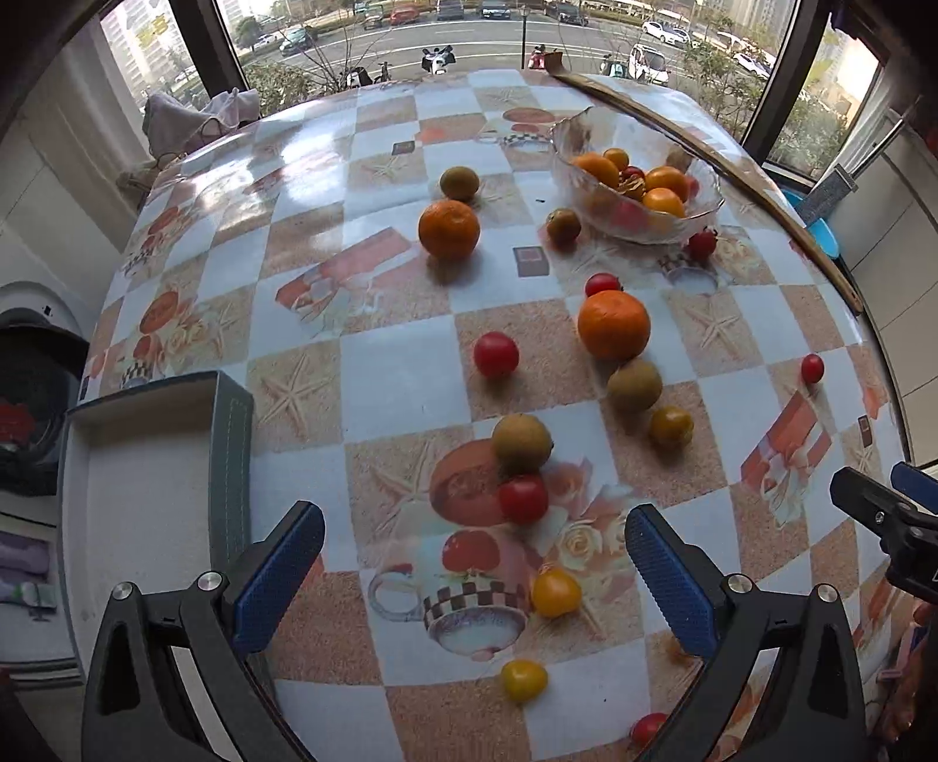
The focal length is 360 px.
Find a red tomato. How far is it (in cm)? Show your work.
Location: (523, 499)
Edge pixels: (501, 508), (548, 492)
Size in pixels = sqrt((548 - 501)^2 + (508 - 492)^2) = 50 px
Actual size ≈ 2.1 cm
Depth = focal length * actual size / size in pixels = 360 * 2.1 / 50 = 15.1 cm
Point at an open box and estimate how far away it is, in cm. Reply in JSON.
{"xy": [232, 445], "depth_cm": 15.6}
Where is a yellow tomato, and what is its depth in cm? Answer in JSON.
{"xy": [556, 592], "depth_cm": 13.5}
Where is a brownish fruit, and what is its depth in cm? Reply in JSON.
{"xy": [520, 442], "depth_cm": 15.2}
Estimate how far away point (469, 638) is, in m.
0.143
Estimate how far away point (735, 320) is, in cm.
19.4
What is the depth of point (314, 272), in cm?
21.4
